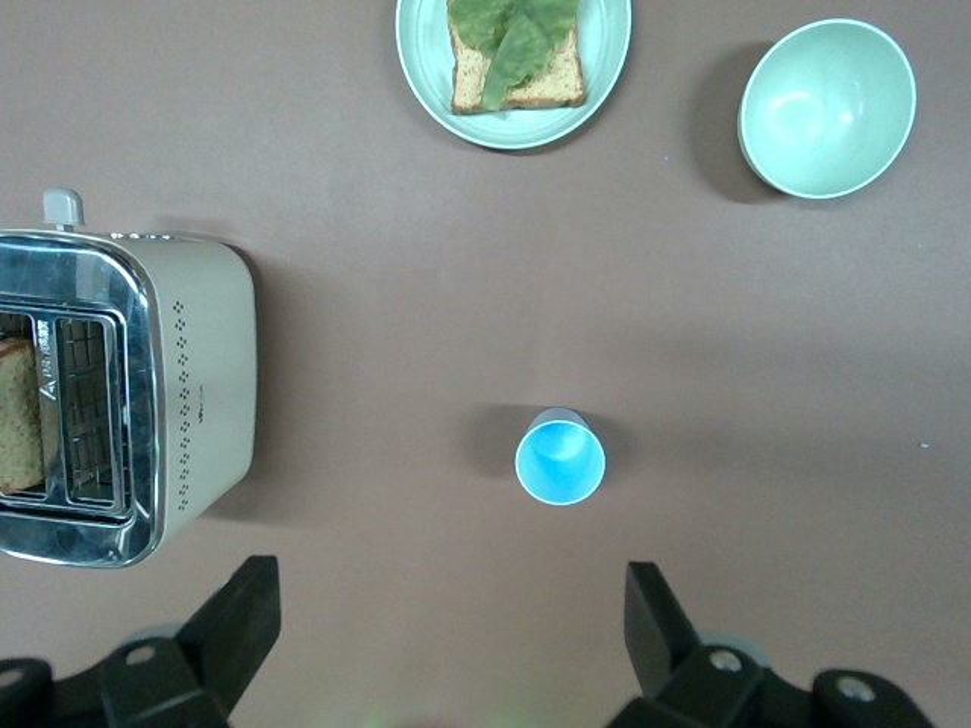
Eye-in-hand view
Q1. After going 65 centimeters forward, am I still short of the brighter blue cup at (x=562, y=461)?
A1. nope

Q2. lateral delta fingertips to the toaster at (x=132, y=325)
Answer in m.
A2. For the toaster at (x=132, y=325): 0.238 meters to the left.

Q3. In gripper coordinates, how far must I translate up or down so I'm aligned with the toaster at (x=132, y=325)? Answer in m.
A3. The TCP, moving up or down in the gripper frame to center on the toaster at (x=132, y=325), needs to go 0.072 meters up.

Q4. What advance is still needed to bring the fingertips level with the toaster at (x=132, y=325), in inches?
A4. About 9.7 inches, forward only.

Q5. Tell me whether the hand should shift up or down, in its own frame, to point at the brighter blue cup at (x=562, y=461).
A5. In the gripper's frame, the vertical direction toward the brighter blue cup at (x=562, y=461) is down.

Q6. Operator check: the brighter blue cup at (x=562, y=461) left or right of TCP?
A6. I'd say right.

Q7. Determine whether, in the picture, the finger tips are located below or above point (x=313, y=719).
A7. In the picture, the finger tips are above point (x=313, y=719).

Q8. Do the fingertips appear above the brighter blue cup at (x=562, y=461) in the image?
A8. Nope.

